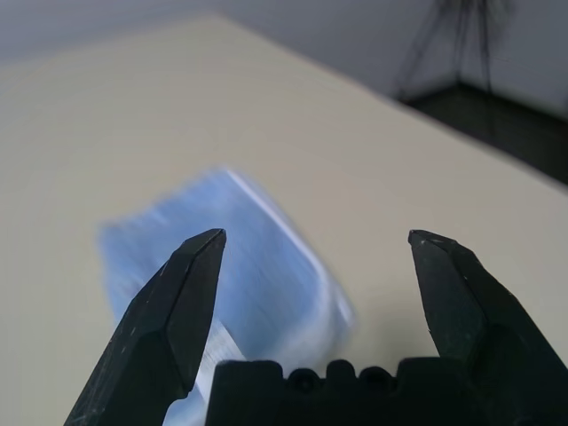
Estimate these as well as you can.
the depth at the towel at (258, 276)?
Around 27.1 cm.
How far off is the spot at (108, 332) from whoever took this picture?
Roughly 25.2 cm from the viewpoint.
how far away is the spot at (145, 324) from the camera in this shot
The depth is 7.5 cm.
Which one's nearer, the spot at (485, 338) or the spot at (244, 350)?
The spot at (485, 338) is nearer.
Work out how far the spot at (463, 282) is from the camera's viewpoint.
It's roughly 8.8 cm from the lens.
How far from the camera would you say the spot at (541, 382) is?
Somewhere near 6.5 cm.
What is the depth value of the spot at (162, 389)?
The spot at (162, 389) sits about 7.8 cm away.
